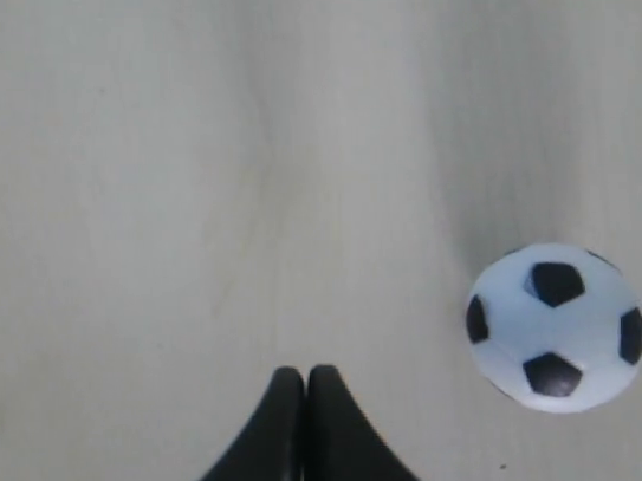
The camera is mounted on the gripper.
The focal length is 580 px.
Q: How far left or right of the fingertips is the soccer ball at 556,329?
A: 4.7 centimetres to the right
